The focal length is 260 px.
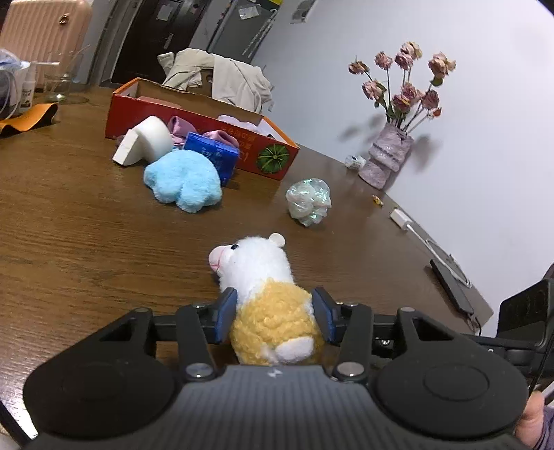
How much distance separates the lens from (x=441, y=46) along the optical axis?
2.302 feet

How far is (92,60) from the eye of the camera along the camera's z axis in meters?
2.150

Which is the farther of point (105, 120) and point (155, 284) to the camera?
point (105, 120)

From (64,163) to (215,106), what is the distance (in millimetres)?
398

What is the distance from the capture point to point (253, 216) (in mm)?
326

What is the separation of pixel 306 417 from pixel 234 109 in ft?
2.045

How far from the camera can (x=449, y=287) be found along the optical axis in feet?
1.432

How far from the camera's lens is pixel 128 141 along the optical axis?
271mm

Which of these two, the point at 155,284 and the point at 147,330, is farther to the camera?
the point at 155,284

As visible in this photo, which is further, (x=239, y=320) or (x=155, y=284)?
(x=155, y=284)

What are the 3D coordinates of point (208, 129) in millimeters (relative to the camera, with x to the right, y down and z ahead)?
(-103, -155, 366)

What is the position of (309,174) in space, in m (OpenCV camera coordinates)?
(0.080, -0.134, 0.604)

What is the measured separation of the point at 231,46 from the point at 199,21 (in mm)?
1792

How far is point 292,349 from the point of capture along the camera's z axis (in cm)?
11.1

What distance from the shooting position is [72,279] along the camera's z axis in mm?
141

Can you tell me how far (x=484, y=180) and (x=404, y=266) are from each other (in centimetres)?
50.0

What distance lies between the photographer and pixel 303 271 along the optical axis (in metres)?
0.281
